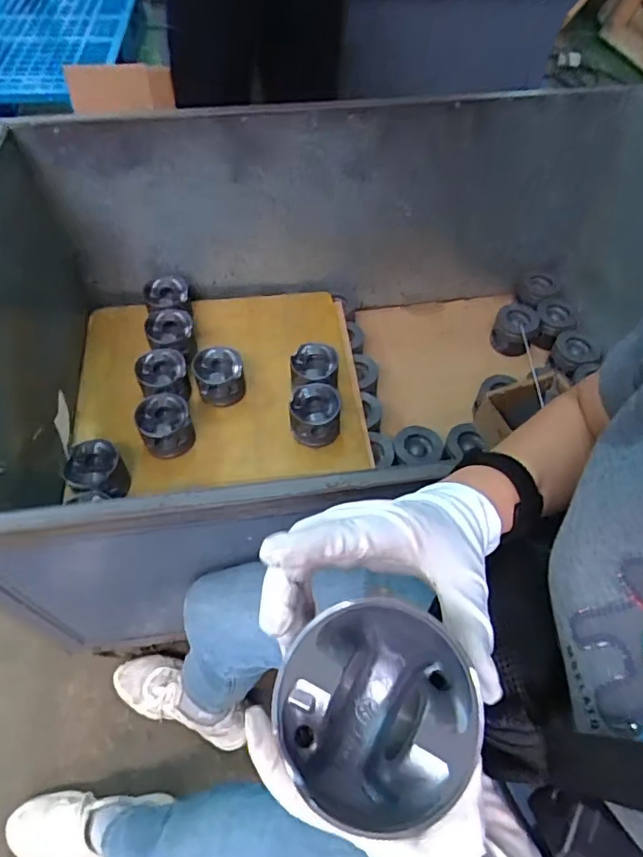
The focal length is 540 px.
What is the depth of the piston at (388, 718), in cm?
24.8
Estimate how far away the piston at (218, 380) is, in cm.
99.3
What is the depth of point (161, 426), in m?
0.899
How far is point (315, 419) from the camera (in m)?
0.925
